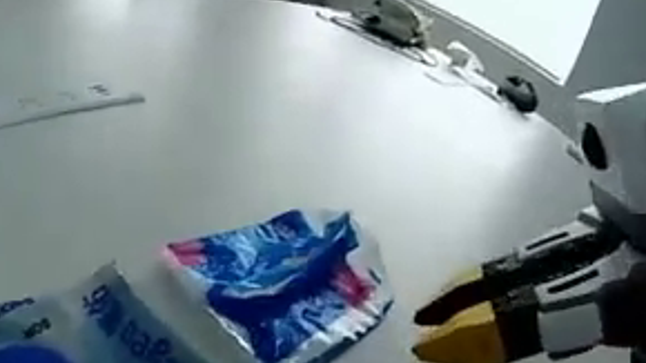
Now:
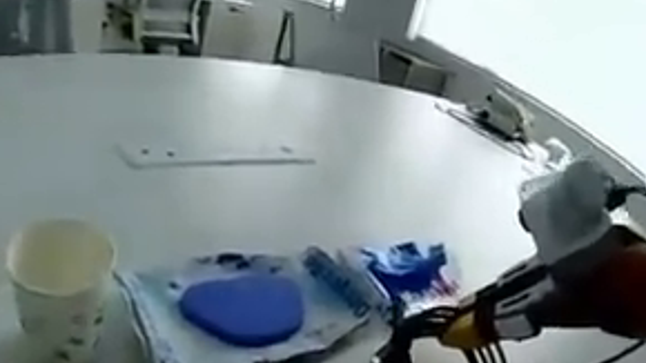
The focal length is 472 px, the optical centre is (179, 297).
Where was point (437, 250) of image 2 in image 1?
[340, 225]
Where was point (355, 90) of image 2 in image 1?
[215, 5]
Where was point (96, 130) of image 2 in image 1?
out of view
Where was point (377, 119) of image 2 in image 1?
[243, 36]
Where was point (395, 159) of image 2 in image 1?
[266, 80]
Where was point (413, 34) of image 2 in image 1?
out of view
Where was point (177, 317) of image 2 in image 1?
out of view
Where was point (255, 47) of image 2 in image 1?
out of view
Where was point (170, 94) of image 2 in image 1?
out of view
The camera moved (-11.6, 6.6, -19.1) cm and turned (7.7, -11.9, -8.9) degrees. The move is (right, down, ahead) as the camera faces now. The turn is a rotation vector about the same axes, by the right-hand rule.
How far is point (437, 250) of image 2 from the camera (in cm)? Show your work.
In image 1: (340, 225)
Lens distortion: too large to triangulate
Depth by eye: about 46.2 cm
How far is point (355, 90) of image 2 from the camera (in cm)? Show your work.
In image 1: (215, 5)
Lens distortion: too large to triangulate
Depth by eye: about 117.6 cm
